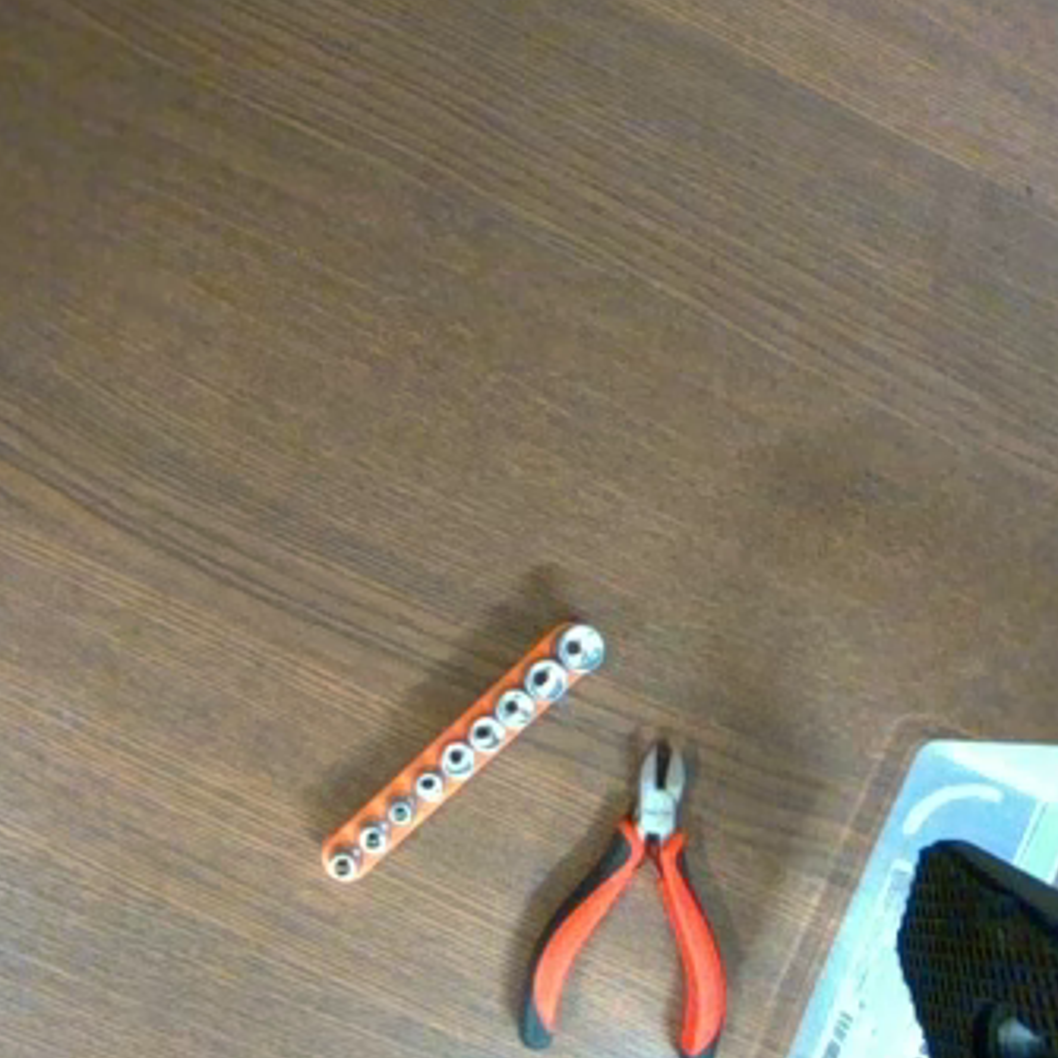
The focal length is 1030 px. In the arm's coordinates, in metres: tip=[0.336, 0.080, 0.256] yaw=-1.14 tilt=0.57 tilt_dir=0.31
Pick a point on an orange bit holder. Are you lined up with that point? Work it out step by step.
Orange bit holder: at (399, 791)
Spot straight below the gripper: (360, 721)
Offset right in the image ~ 0.014 m
Offset up in the image ~ -0.023 m
Image right, in the arm's axes = (cos(yaw), sin(yaw)) = (cos(-1.14), sin(-1.14)) = (0.418, -0.909)
Image up, in the arm's axes = (-sin(yaw), cos(yaw)) = (0.909, 0.418)
Move = offset right * image right + offset up * image up = 0.014 * (0.418, -0.909) + (-0.023) * (0.909, 0.418) = (-0.015, -0.022) m
Target = tip + move = (0.336, 0.080) + (-0.015, -0.022) = (0.321, 0.058) m
Distance to move = sqrt((-0.015)**2 + (-0.022)**2) = 0.027 m
Lined up (within 0.02 m)? 0.027 >= 0.02, so no
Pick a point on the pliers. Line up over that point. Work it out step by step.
Pliers: at (652, 835)
Spot straight below the gripper: (360, 721)
Offset right in the image ~ 0.102 m
Offset up in the image ~ -0.038 m
Image right, in the arm's axes = (cos(yaw), sin(yaw)) = (cos(-1.14), sin(-1.14)) = (0.418, -0.909)
Image up, in the arm's axes = (-sin(yaw), cos(yaw)) = (0.909, 0.418)
Move = offset right * image right + offset up * image up = 0.102 * (0.418, -0.909) + (-0.038) * (0.909, 0.418) = (0.008, -0.109) m
Target = tip + move = (0.336, 0.080) + (0.008, -0.109) = (0.344, -0.029) m
Distance to move = sqrt(0.008**2 + (-0.109)**2) = 0.109 m
Already lined up (within 0.02 m)? 0.109 >= 0.02, so no
